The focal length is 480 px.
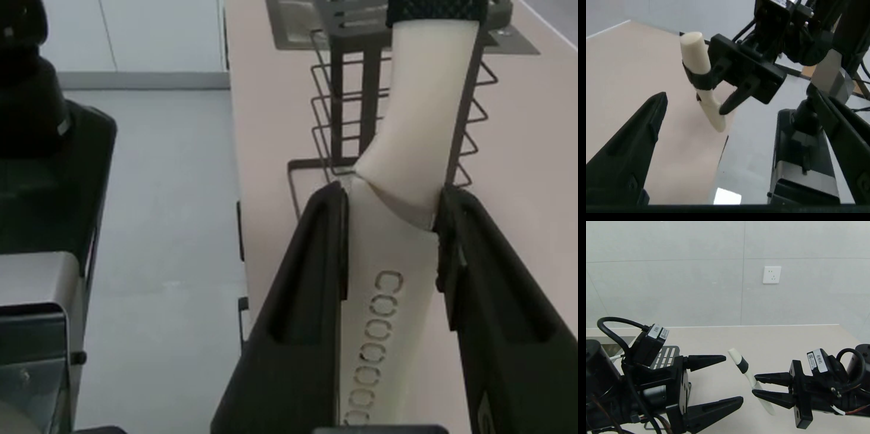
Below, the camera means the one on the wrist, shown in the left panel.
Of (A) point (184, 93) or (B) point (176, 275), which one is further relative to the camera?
(A) point (184, 93)

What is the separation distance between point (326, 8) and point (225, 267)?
1.09 m

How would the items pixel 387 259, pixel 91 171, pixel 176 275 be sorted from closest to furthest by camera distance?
pixel 387 259
pixel 91 171
pixel 176 275

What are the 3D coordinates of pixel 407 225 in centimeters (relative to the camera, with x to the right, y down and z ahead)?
(2.9, 0.2, 11.3)

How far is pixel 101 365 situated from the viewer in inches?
46.35

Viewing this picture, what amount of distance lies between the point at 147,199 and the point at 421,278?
1502 millimetres

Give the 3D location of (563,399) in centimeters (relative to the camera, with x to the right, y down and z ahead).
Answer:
(4.0, 2.7, 6.4)

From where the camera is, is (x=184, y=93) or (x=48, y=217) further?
(x=184, y=93)

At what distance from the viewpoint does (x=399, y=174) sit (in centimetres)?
10.8

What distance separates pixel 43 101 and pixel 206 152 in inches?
48.09

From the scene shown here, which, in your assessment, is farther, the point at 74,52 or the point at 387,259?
the point at 74,52

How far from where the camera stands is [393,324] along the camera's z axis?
126 mm

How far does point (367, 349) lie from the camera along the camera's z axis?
5.12 inches

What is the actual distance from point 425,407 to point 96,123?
0.41 metres

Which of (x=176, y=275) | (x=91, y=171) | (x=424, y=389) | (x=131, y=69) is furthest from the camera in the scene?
(x=131, y=69)

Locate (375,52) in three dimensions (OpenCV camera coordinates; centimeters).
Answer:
(5.5, -10.4, 29.6)

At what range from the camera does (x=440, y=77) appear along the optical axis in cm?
9.9

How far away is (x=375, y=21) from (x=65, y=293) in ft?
0.94

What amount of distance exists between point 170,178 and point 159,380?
2.247ft

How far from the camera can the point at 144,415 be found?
42.51 inches

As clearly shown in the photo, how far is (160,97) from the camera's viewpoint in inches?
74.52

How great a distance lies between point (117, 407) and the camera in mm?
1099

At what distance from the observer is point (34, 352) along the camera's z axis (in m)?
0.36
